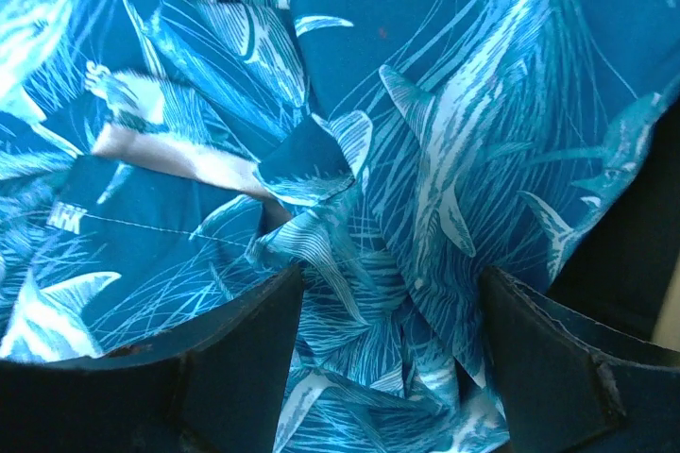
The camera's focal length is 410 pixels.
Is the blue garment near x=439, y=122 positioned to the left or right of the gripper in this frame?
right

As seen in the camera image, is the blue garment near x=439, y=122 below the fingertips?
nope

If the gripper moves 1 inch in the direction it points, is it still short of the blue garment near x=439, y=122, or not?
nope

